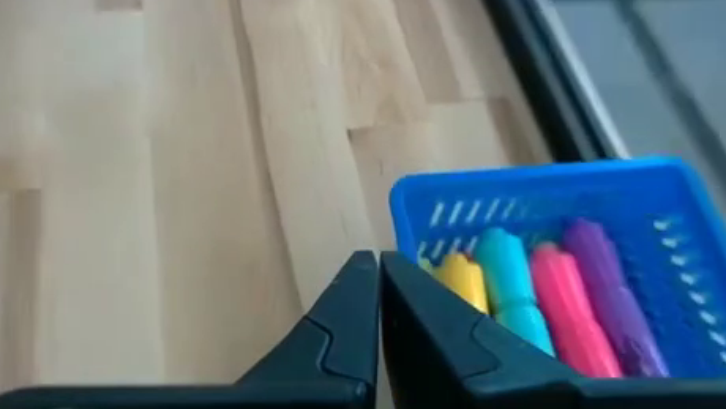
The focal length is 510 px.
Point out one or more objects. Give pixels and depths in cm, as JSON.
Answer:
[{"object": "markers", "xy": [554, 297], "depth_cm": 17.4}, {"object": "blue tray", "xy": [720, 251], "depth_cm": 16.5}]

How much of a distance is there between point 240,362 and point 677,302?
0.492 feet

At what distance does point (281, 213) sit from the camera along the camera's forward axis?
212mm

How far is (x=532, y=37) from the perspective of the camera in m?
0.26

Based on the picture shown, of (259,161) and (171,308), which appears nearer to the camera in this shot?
(171,308)

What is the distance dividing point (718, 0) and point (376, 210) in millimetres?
1899

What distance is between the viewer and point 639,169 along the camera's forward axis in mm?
180

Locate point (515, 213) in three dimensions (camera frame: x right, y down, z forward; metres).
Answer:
(0.053, 0.003, 0.185)

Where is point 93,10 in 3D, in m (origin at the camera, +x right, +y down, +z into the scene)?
(-0.130, -0.094, 0.239)

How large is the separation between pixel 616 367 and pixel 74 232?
19.6cm

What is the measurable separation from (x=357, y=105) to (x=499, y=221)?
0.301 feet

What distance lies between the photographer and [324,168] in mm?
224

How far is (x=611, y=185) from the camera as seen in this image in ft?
0.60

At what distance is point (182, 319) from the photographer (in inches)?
7.38

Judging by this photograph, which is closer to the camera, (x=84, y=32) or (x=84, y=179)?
(x=84, y=179)

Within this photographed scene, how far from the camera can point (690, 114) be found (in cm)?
139.6

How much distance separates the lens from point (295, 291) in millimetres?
199

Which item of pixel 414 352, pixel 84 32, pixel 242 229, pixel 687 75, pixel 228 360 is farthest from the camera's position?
pixel 687 75
